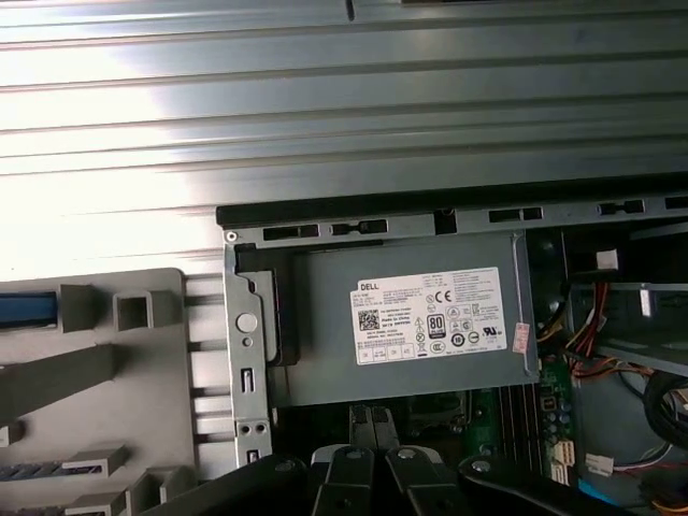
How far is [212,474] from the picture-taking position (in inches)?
14.29

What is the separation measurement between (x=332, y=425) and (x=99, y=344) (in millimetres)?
210

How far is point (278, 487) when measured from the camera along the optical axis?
0.325 ft

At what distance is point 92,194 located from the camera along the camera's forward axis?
37.2 centimetres

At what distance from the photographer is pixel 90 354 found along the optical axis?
331 mm

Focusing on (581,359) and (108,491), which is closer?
(581,359)

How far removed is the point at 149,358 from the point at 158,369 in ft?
0.039

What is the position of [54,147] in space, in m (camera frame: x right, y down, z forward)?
(-0.258, -0.103, 0.374)

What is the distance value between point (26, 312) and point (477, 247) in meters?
0.305

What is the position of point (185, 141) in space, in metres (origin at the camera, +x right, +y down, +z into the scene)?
(-0.141, -0.109, 0.377)

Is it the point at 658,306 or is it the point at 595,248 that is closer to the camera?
the point at 595,248

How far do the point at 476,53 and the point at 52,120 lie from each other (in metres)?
0.389

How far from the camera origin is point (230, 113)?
1.246 feet

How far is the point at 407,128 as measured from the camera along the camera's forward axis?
1.259ft

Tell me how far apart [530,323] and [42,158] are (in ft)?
1.359

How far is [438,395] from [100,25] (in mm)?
440

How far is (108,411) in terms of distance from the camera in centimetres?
35.8

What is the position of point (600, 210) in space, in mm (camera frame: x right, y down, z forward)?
(129, -27, 212)

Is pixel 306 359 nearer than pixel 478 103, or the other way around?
pixel 306 359

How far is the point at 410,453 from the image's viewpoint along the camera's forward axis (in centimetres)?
11.7

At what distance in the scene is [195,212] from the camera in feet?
1.227

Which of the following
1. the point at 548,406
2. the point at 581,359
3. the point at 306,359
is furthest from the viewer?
the point at 548,406

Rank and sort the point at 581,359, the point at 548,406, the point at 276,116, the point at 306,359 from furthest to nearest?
the point at 276,116
the point at 548,406
the point at 581,359
the point at 306,359
